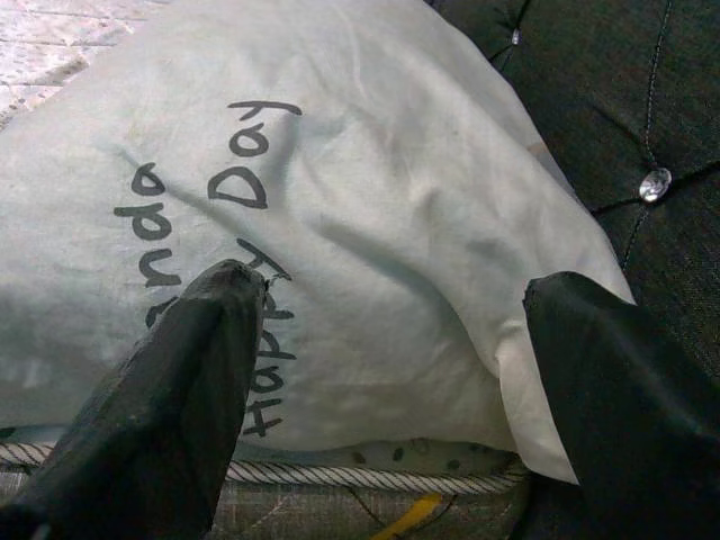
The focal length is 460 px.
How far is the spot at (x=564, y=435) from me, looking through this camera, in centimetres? 8.5
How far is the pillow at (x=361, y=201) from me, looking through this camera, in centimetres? 18.8
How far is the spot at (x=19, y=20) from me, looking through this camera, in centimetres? 55.9
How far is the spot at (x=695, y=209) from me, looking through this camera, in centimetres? 22.7
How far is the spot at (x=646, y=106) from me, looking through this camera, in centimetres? 26.6
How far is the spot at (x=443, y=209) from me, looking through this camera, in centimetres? 19.0
